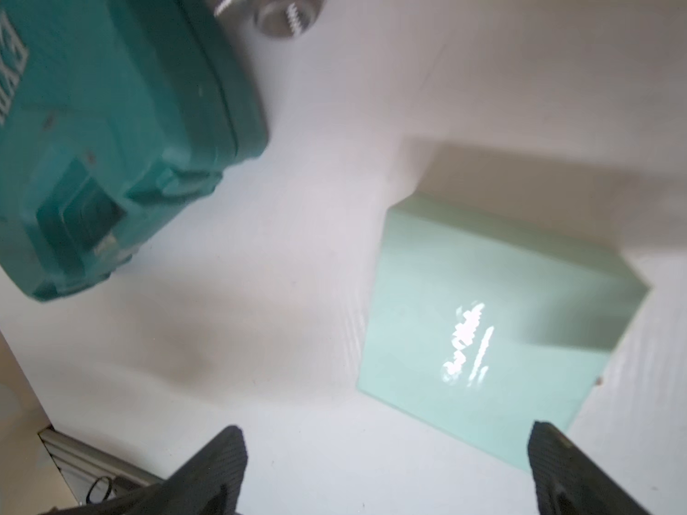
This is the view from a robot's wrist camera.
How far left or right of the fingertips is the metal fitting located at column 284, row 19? Left: 42 mm
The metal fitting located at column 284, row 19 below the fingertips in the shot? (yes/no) No
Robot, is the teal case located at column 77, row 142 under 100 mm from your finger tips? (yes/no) No
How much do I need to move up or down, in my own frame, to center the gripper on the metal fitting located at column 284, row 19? Up: 121 mm
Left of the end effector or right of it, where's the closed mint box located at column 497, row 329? Right
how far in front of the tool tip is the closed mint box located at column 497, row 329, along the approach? 35 mm
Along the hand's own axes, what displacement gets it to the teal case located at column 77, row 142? Left: 147 mm, up: 73 mm, forward: 97 mm
